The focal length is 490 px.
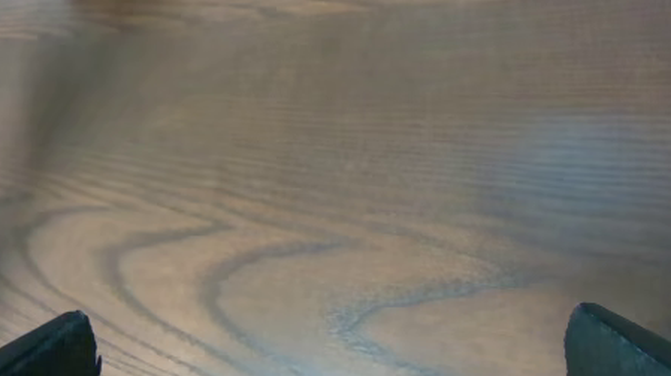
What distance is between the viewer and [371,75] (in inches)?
13.03

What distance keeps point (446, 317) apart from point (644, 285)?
0.090 metres

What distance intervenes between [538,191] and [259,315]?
0.172 meters

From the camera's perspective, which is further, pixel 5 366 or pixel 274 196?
pixel 274 196

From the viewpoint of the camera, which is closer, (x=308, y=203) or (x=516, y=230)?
(x=516, y=230)

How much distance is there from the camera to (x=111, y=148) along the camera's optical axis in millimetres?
401

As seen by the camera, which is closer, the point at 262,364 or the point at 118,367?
the point at 262,364

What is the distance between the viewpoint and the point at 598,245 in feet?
0.780

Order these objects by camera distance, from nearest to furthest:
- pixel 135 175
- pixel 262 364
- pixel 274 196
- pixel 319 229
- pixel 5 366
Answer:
pixel 5 366, pixel 262 364, pixel 319 229, pixel 274 196, pixel 135 175

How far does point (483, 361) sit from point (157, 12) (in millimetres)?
414

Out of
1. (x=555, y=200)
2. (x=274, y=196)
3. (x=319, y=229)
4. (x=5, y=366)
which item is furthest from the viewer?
(x=274, y=196)

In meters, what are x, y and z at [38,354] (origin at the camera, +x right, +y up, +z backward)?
(-0.048, -0.027, -0.077)

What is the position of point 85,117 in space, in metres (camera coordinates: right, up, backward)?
(-0.228, 0.065, -0.432)

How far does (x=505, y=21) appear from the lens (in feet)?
1.010

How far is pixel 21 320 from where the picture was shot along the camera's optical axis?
1.183 feet

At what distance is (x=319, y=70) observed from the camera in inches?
13.80

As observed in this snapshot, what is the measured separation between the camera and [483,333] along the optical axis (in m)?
0.241

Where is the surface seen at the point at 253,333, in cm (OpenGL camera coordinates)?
(-4.8, -8.5, -28.6)

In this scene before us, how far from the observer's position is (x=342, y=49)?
0.350 metres

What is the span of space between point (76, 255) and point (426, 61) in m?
0.295

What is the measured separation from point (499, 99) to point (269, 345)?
0.646 ft

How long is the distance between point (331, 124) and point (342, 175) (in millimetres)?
41

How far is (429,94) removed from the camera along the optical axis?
307 mm
